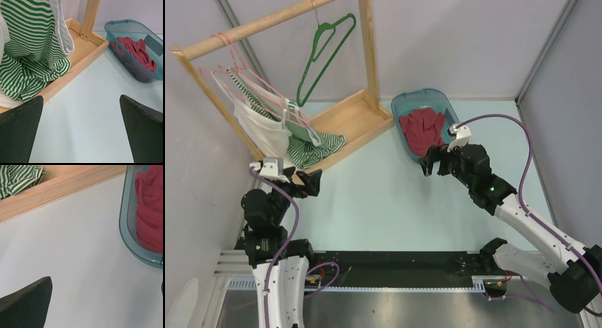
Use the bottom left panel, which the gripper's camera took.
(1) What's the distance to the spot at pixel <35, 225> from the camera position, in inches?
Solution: 19.4 in
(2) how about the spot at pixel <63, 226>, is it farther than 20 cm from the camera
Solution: yes
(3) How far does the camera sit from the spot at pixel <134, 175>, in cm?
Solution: 35.1 cm
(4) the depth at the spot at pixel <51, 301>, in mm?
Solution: 395 mm
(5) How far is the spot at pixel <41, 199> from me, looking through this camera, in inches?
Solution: 19.2 in
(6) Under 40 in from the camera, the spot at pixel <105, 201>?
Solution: yes
